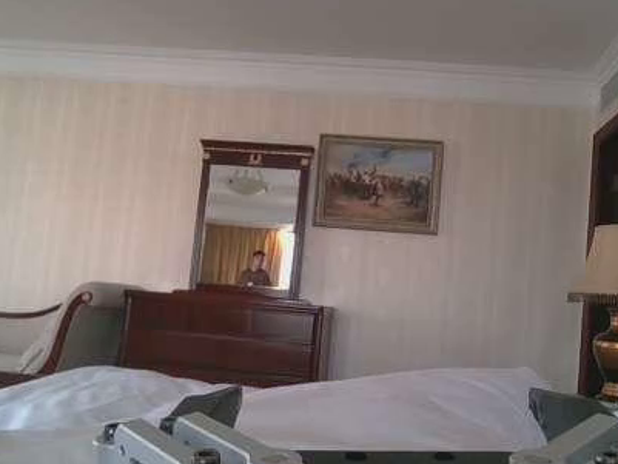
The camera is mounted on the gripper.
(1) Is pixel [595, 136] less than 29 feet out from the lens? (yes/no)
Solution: yes
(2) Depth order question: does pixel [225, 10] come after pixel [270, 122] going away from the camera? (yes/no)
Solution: no
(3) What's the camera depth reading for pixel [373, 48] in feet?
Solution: 12.2
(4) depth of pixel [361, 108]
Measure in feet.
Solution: 12.8
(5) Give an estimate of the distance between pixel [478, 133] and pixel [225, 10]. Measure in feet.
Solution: 5.5
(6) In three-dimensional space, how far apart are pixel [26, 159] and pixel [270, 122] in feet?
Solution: 5.4
